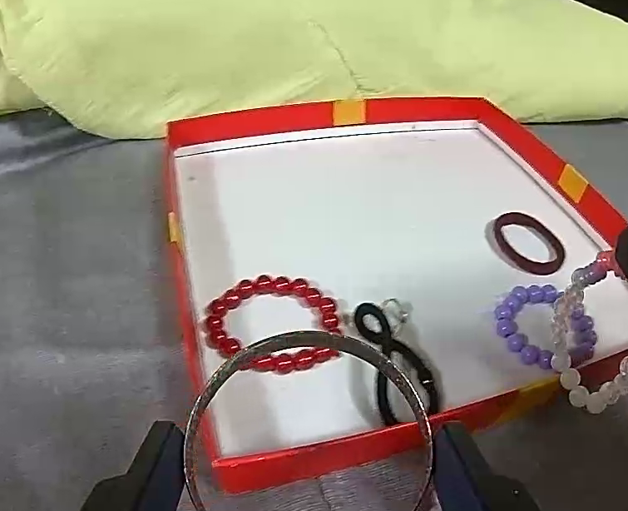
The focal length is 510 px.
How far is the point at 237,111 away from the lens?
36.6 cm

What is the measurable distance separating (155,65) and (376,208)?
0.674ft

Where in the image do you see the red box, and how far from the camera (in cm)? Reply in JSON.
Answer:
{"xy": [595, 196], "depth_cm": 30.8}

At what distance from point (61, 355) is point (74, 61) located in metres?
0.230

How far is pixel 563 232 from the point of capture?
0.316 metres

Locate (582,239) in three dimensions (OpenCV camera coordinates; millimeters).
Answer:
(181, -14, 312)

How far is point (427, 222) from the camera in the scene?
0.315 meters

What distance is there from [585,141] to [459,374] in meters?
0.343

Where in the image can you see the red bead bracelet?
(271,325)

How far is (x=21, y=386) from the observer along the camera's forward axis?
21.7 centimetres

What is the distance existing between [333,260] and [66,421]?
0.540 ft

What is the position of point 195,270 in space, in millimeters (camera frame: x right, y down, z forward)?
(-65, 8, 278)

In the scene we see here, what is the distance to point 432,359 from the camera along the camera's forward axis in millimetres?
235

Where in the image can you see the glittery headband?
[304,446]

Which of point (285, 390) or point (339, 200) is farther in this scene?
point (339, 200)

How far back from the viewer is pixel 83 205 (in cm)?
33.5

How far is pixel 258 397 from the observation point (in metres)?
0.219

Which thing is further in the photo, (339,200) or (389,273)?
(339,200)

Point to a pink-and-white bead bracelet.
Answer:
(608,346)

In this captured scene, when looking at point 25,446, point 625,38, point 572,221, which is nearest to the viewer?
point 25,446

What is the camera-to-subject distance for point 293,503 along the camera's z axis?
7.26 inches
